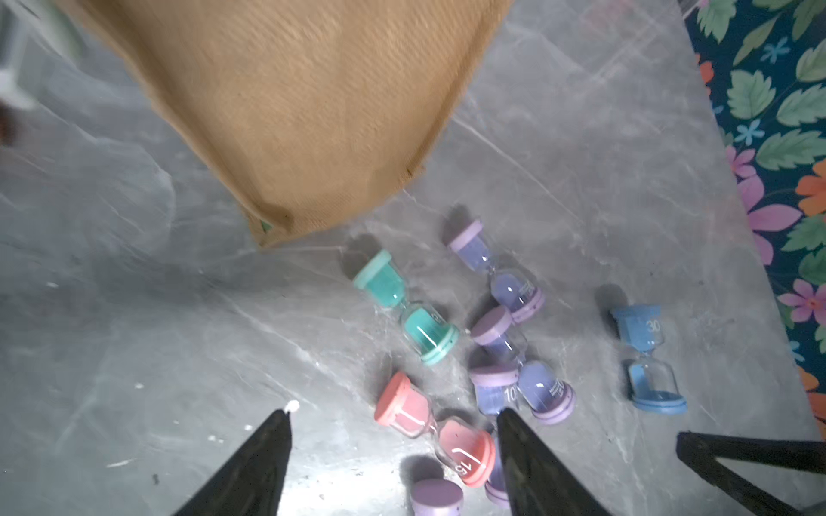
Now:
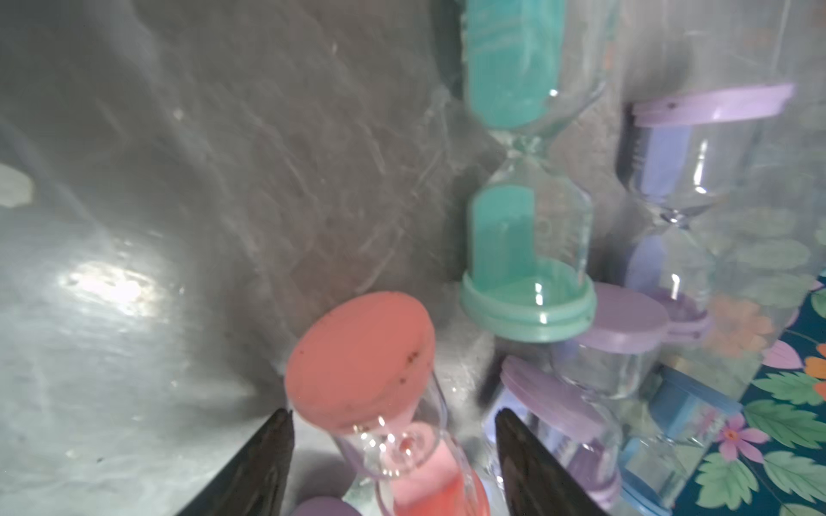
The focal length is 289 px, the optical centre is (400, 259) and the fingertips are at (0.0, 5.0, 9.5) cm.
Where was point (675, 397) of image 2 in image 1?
[623, 325]
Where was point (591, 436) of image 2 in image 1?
[514, 381]
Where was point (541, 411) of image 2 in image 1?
[479, 382]
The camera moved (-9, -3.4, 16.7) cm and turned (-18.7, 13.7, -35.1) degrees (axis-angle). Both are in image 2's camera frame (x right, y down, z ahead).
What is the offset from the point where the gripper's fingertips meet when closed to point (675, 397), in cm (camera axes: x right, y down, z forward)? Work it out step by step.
Match in image 1: (623, 325)
Lens distortion: small
Corrected for the turn = (623, 325) rotated by (18.7, -13.7, 35.1) degrees = (484, 309)
Disparity in x = 484 − 675 = -191 px
Pixels from centre = 484 − 400 = 84 px
Depth = (focal length × move right − pixels from centre × move ahead) / disparity = (289 × (-9) − 84 × 16.7) / (-191) = (-2601 − 1402.8) / (-191) = -4003.8 / (-191) = 21.0 cm
Right of the camera ≈ 20.1 cm
Down from the camera ≈ 9.4 cm
Offset = (right, down, depth) − fingertips = (20.1, 9.4, 21.0) − (0.0, 5.0, 9.5) = (20.1, 4.4, 11.5) cm
Between the fingers? no
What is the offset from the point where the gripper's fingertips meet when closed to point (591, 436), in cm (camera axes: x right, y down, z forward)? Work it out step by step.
Match in image 1: (514, 381)
Lens distortion: small
Corrected for the turn = (514, 381) rotated by (18.7, -13.7, 35.1) degrees = (384, 300)
Disparity in x = 384 − 591 = -207 px
Pixels from centre = 384 − 400 = -16 px
Depth = (focal length × move right − pixels from centre × move ahead) / disparity = (289 × (-9) − (-16) × 16.7) / (-207) = (-2601 − (-267.2)) / (-207) = -2333.8 / (-207) = 11.3 cm
Right of the camera ≈ 7.5 cm
Down from the camera ≈ 6.5 cm
Offset = (right, down, depth) − fingertips = (7.5, 6.5, 11.3) − (0.0, 5.0, 9.5) = (7.5, 1.5, 1.8) cm
Between the fingers? no
